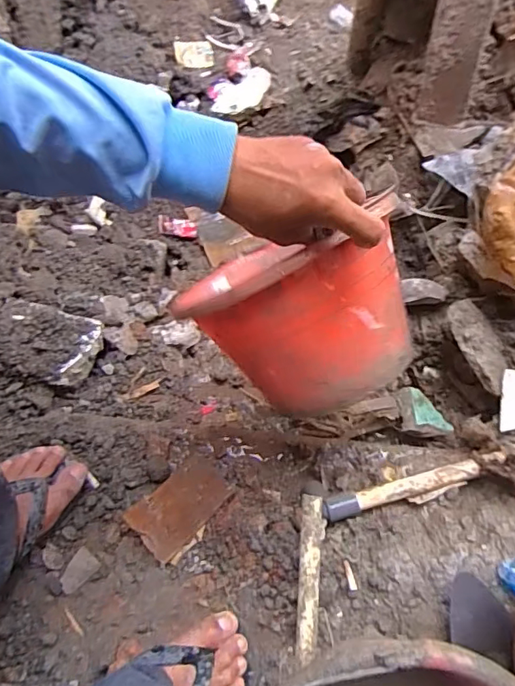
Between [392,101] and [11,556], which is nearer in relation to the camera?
[11,556]

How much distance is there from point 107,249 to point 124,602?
580 mm

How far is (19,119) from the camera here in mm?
310

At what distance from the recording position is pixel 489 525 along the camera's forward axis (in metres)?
0.577

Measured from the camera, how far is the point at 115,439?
0.688 meters

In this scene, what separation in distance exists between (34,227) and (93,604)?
2.132 feet

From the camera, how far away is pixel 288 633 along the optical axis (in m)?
0.549

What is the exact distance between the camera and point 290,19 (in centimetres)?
139.9

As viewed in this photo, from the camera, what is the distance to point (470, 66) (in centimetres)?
57.8

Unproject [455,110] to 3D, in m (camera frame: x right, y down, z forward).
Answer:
(0.236, -0.279, 0.608)

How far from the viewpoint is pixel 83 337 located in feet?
2.424

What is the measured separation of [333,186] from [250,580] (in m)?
0.444

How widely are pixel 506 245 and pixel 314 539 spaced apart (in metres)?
0.422

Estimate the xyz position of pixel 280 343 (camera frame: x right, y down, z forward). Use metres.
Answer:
(0.020, 0.000, 0.448)

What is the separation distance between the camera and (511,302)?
27.53 inches

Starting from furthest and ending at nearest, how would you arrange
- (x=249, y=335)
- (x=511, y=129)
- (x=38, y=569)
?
(x=511, y=129) → (x=38, y=569) → (x=249, y=335)

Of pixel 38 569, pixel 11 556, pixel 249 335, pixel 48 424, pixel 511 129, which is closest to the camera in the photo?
pixel 249 335

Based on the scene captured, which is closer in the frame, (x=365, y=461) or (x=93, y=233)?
(x=365, y=461)

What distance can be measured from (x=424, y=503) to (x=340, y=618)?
164 millimetres

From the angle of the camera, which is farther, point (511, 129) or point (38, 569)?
point (511, 129)

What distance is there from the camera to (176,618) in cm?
57.2

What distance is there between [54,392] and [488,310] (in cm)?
62.8

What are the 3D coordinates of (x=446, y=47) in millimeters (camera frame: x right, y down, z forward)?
(213, -332, 571)
